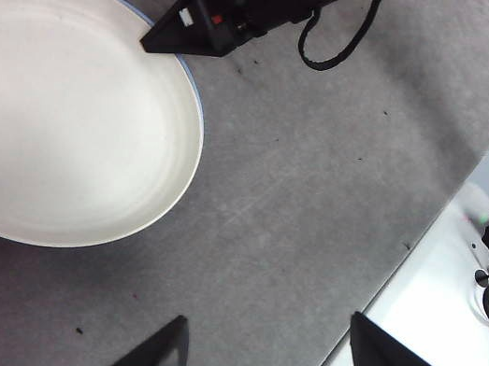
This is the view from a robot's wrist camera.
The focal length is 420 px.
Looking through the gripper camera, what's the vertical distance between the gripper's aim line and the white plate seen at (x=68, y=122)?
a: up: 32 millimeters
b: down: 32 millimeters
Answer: a
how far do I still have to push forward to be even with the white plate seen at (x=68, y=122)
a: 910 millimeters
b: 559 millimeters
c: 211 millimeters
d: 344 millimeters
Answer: c
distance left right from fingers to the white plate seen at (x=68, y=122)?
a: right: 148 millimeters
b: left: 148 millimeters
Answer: b
